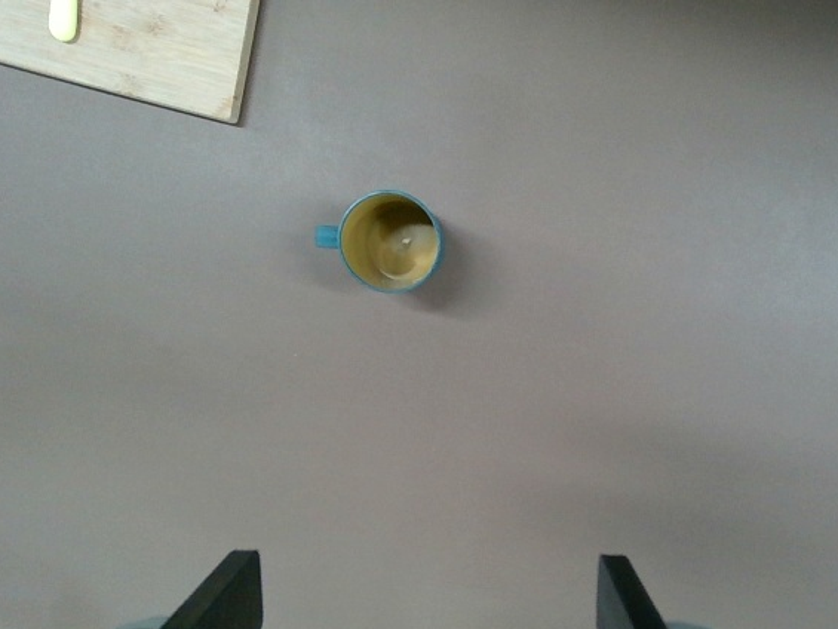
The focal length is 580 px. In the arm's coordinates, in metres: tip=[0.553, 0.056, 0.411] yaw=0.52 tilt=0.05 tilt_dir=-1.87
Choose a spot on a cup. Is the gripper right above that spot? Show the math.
Cup: at (387, 236)
Where the gripper would land: (473, 355)
Offset right in the picture ≈ -0.082 m
Offset up in the picture ≈ 0.117 m
Picture right, in the arm's axes = (cos(yaw), sin(yaw)) = (cos(0.52), sin(0.52)) = (0.868, 0.497)
Picture up, in the arm's axes = (-sin(yaw), cos(yaw)) = (-0.497, 0.868)
Move = offset right × picture right + offset up × picture up = -0.082 × (0.868, 0.497) + 0.117 × (-0.497, 0.868) = (-0.129, 0.061) m
Goal = tip + move = (0.553, 0.056) + (-0.129, 0.061) = (0.424, 0.117) m
Length of the move = √((-0.129)² + 0.061²) = 0.143 m
Lined up (within 0.02 m)? 0.143 ≥ 0.02, so no
